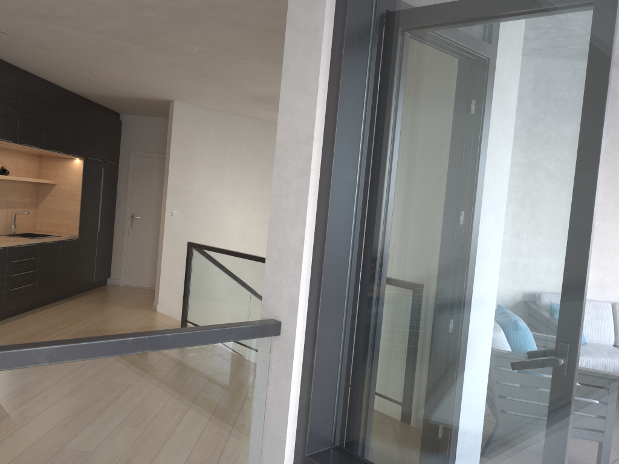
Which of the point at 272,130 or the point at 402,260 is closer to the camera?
the point at 402,260

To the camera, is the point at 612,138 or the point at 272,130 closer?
the point at 612,138

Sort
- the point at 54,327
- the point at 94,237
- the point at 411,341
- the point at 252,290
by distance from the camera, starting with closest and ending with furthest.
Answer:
the point at 411,341 → the point at 252,290 → the point at 54,327 → the point at 94,237

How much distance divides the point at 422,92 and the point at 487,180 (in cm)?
37

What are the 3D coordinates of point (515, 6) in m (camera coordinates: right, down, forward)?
(0.57, -0.62, 1.48)

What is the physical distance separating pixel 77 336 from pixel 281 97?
4419mm

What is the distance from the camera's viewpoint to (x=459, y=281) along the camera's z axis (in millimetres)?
1579

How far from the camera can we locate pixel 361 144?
6.14 ft

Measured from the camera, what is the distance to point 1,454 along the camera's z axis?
1332mm

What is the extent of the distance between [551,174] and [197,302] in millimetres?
4940

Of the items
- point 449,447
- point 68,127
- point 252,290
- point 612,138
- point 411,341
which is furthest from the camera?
point 68,127

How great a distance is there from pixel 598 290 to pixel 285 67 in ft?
4.09

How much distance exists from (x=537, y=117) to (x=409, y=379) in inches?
34.1

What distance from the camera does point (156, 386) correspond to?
161cm

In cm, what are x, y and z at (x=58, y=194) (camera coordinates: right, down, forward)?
(-339, -50, 724)

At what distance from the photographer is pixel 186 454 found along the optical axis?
170 centimetres

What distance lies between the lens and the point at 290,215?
6.17ft

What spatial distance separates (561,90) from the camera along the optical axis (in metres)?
1.38

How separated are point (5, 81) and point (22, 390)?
5.02 meters

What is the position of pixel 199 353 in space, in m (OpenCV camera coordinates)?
(-0.35, 0.38, 1.70)

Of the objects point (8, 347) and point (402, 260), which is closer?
point (8, 347)

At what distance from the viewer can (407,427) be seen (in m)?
1.69

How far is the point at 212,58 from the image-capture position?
4.57m
